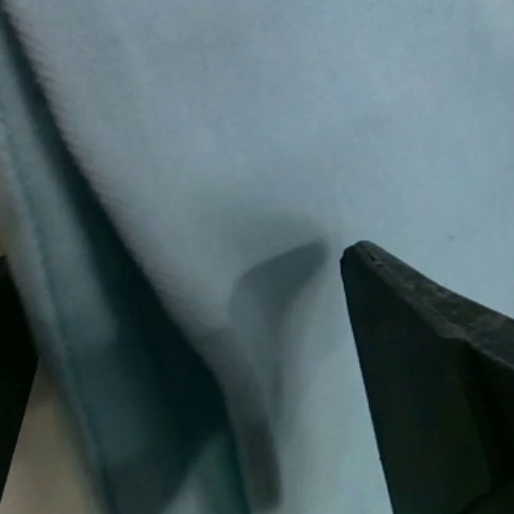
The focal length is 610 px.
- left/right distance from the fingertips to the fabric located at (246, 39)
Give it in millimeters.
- right by 13 millimeters
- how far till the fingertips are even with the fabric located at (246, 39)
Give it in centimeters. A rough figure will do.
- 3 centimeters
